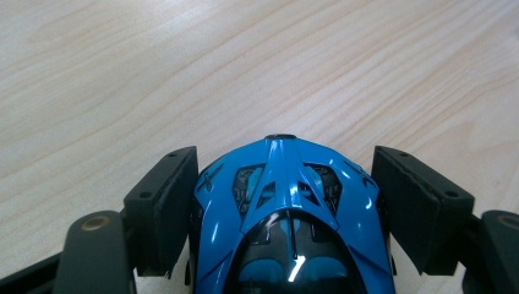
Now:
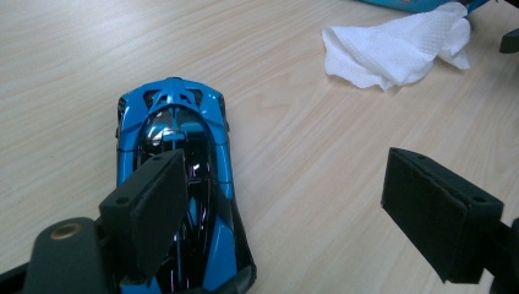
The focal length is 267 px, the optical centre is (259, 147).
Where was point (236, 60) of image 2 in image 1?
[375, 94]
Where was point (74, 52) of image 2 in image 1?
[119, 80]
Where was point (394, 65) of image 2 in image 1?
out of view
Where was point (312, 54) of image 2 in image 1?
[505, 79]
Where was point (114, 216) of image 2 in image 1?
on the gripper
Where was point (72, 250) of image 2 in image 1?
on the gripper
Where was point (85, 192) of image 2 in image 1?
out of view
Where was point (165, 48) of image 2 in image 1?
[258, 70]
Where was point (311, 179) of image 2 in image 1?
out of view
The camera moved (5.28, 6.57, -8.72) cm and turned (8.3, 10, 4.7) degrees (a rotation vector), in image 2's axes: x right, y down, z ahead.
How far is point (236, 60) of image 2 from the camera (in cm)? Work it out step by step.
Match in image 1: (375, 94)
Lens distortion: small
Corrected for the turn = (375, 94) rotated by (-8.3, -10, -4.7) degrees = (319, 128)
Shift in x = 319 − 236 = 83 px
Pixels from centre = 319 − 259 = 60 px
Depth = (focal length × move right − pixels from centre × move ahead) / shift = (267 × 5.28 − 60 × (-8.72)) / 83 = (1409.76 − (-523.2)) / 83 = 1932.96 / 83 = 23.3 cm
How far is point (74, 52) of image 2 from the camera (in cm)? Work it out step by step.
Match in image 1: (119, 80)
Lens distortion: small
Corrected for the turn = (119, 80) rotated by (-8.3, -10, -4.7) degrees = (53, 129)
Shift in y = 129 − 52 = 77 px
Pixels from centre = 129 − 147 = -18 px
Depth = (focal length × move down − pixels from centre × move ahead) / shift = (267 × 6.57 − (-18) × (-8.72)) / 77 = (1754.19 − 156.96) / 77 = 1597.23 / 77 = 20.7 cm
